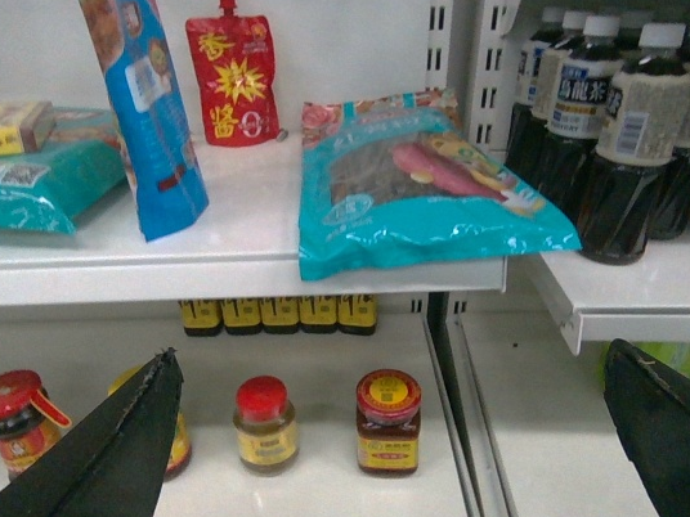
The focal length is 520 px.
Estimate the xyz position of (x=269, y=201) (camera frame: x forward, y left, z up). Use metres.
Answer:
(0.500, 0.073, 0.055)

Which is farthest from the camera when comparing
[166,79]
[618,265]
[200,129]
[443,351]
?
[443,351]

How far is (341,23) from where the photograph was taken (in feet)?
2.11

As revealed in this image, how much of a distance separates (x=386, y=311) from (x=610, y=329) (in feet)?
1.49

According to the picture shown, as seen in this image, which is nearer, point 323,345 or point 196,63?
point 196,63

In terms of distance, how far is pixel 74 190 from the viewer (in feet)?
1.42

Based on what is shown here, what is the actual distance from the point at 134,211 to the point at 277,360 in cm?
35.7

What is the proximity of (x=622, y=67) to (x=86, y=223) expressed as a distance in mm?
488

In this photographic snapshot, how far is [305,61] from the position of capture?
2.172 feet

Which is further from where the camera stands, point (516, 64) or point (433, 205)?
point (516, 64)

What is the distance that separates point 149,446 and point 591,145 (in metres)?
0.53

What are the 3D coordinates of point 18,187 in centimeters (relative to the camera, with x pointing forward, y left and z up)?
(40.6, 25.8, 5.7)

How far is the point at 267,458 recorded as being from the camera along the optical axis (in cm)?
56.8

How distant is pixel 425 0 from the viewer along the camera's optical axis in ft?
2.09

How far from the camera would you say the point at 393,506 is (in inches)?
21.88

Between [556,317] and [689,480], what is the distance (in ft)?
1.35

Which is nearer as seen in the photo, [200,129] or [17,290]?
[17,290]

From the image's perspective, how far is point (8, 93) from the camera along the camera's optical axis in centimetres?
66.1

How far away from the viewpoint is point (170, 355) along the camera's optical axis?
10.0 cm

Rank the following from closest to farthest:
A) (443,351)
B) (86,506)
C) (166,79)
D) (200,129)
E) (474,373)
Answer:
(86,506) < (166,79) < (200,129) < (474,373) < (443,351)

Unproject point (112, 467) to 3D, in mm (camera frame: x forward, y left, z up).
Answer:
(73, 33, -30)

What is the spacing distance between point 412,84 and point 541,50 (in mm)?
164

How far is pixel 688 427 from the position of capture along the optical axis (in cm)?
8.0
